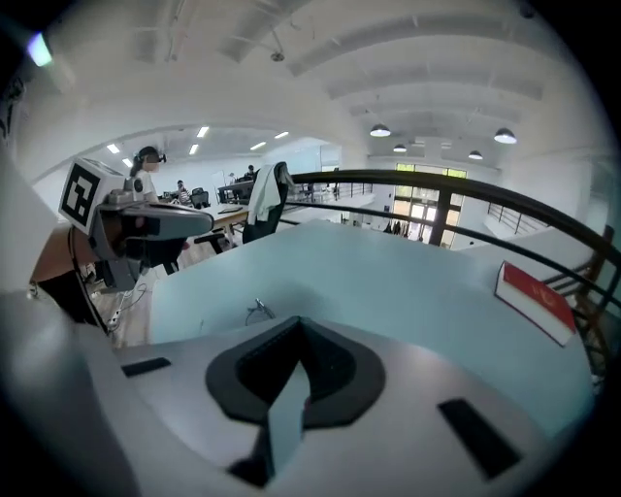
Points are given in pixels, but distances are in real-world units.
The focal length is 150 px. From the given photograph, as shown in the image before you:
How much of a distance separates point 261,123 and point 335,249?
3.388 metres

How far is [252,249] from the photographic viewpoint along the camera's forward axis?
507 millimetres

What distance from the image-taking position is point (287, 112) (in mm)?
2655

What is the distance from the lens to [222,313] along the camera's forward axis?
0.854 ft

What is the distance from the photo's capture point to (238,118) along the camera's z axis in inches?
83.47

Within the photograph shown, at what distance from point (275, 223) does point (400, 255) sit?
0.676 meters

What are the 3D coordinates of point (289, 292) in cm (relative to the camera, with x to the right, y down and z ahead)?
(-3.2, 9.9, 31.2)

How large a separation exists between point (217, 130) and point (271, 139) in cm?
181.4

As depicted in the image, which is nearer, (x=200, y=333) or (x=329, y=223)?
(x=200, y=333)

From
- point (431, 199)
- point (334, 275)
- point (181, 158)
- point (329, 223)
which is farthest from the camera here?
point (431, 199)

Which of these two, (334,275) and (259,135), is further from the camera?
(259,135)

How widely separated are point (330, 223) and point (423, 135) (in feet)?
21.056

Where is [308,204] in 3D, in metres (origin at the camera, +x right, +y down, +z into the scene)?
(0.030, -0.347, 1.148)

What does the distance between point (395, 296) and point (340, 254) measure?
0.206 m

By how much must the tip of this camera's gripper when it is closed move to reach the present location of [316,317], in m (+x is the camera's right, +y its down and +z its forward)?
(0.029, 0.074, 0.142)

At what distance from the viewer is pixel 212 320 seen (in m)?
0.242

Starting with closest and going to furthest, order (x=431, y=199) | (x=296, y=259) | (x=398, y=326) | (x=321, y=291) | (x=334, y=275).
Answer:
1. (x=398, y=326)
2. (x=321, y=291)
3. (x=334, y=275)
4. (x=296, y=259)
5. (x=431, y=199)

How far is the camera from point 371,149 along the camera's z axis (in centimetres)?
533.9

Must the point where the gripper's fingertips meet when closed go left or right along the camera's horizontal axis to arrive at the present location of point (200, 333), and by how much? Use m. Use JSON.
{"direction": "left", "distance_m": 0.185}

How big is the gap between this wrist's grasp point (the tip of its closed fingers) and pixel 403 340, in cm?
21.1

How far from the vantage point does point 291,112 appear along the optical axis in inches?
106.76

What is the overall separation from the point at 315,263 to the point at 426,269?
0.321 metres

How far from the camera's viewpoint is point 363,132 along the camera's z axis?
4.689 meters

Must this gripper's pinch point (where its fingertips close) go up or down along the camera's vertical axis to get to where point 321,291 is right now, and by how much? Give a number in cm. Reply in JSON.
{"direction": "down", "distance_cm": 4.3}

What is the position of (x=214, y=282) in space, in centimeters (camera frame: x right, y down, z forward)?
(-23.6, 9.4, 34.6)

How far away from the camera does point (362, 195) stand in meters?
5.533

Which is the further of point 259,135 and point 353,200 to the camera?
point 353,200
